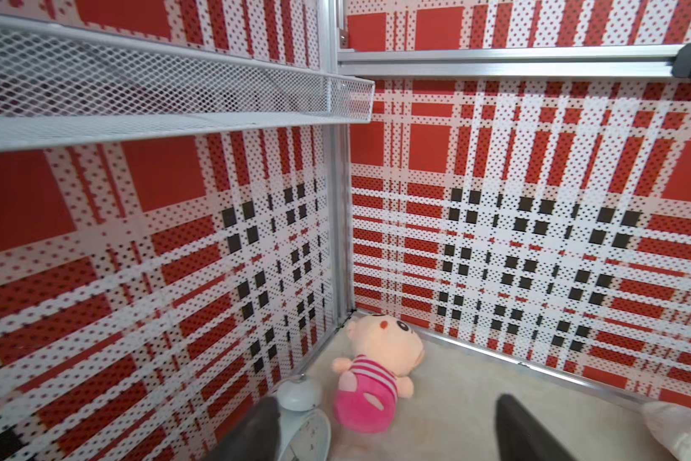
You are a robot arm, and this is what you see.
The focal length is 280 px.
The Euclidean distance from the gripper fingertips to the plush doll at pixel column 370, row 385 is 0.31 m.
